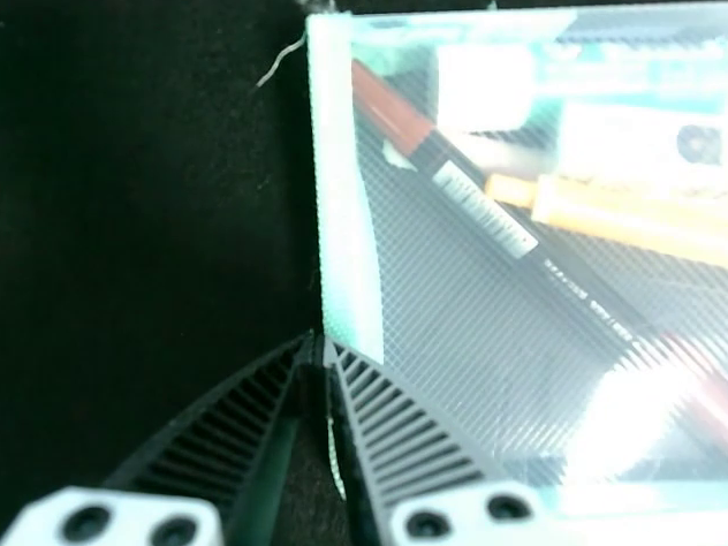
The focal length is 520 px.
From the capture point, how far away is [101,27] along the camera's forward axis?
5.72 inches

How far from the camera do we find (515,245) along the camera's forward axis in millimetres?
152

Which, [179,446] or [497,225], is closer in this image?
[179,446]

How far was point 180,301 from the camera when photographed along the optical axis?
15.2 cm

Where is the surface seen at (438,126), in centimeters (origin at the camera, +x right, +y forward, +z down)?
(2.1, 14.8, -4.2)

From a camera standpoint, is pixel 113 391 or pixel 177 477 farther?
pixel 113 391

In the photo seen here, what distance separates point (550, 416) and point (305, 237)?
0.09 meters

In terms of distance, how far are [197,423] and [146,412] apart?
68mm

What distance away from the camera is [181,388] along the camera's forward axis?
154 millimetres

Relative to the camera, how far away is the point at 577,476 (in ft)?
0.51

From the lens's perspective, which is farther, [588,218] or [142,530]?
[588,218]

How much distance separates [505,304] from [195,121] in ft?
0.34

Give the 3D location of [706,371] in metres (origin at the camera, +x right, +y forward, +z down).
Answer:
(0.099, 0.155, 0.029)

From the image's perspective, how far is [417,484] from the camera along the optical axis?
0.08 m

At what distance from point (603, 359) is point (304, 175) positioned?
0.10 metres

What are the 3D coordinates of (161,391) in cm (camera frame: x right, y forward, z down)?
(-5.9, 15.3, 3.5)

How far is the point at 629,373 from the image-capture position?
0.509 feet

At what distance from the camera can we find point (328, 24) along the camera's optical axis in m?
0.15

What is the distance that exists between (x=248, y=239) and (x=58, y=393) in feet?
0.23

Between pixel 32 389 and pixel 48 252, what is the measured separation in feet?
0.13

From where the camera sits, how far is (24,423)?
15.1 cm
